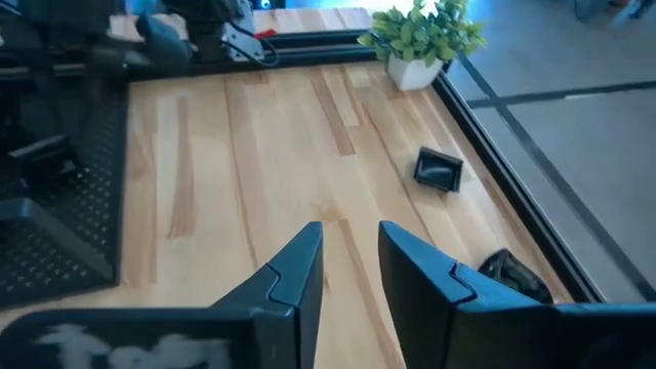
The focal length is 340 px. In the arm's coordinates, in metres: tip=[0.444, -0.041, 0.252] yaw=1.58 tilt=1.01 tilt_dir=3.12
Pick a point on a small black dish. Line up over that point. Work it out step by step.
Small black dish: at (438, 168)
Where the gripper would land: (322, 366)
Gap right in the picture ≈ 0.158 m
Gap up in the picture ≈ 0.245 m
Picture right, in the arm's axes = (cos(yaw), sin(yaw)) = (cos(1.58), sin(1.58)) = (-0.009, 1.000)
Picture up, in the arm's axes = (-sin(yaw), cos(yaw)) = (-1.000, -0.009)
Move = gap right * picture right + gap up * picture up = 0.158 * (-0.009, 1.000) + 0.245 * (-1.000, -0.009) = (-0.246, 0.156) m
Target = tip + move = (0.444, -0.041) + (-0.246, 0.156) = (0.198, 0.115) m
Length of the move = sqrt((-0.246)^2 + 0.156^2) = 0.291 m
Already lined up (within 0.02 m)? 0.291 >= 0.02, so no
